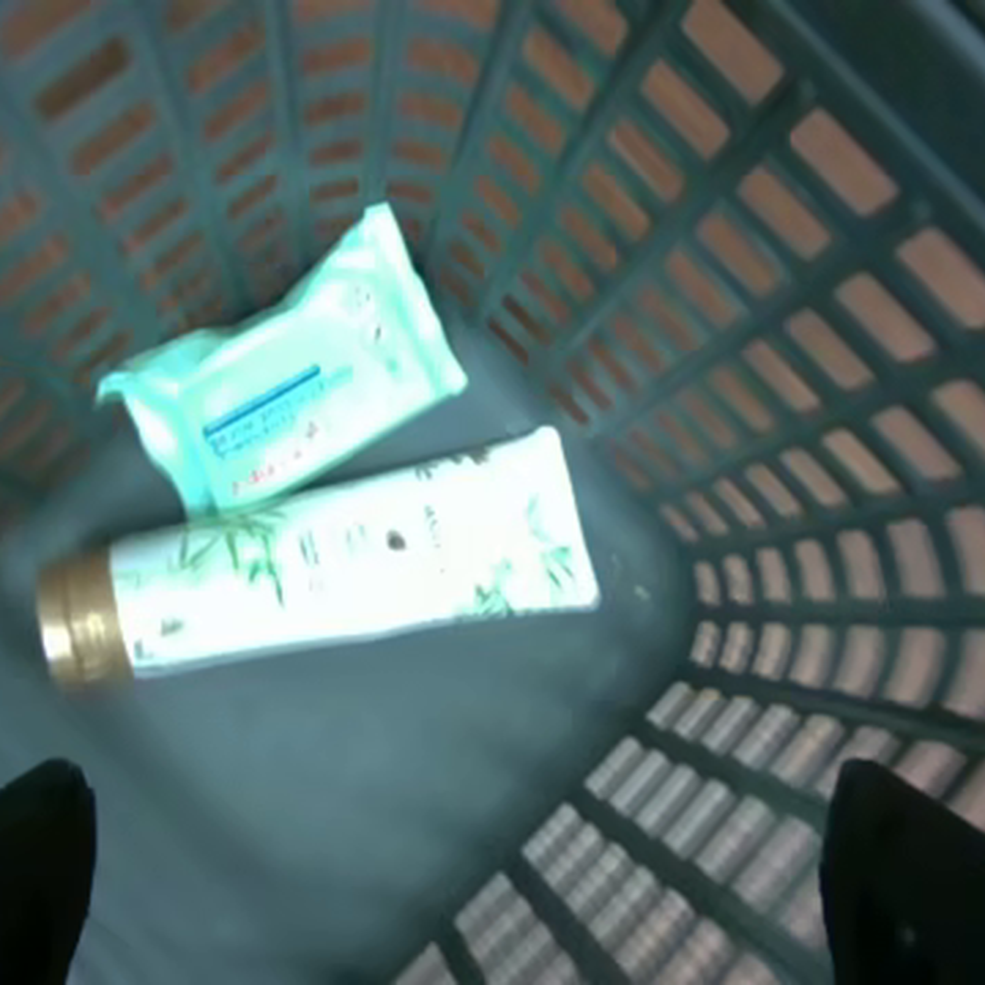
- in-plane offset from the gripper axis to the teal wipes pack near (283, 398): 6.4 cm left, 4.7 cm down
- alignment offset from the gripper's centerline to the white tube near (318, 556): 5.0 cm left, 10.3 cm down
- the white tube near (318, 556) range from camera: 34.9 cm
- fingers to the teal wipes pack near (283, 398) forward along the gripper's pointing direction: 26.0 cm
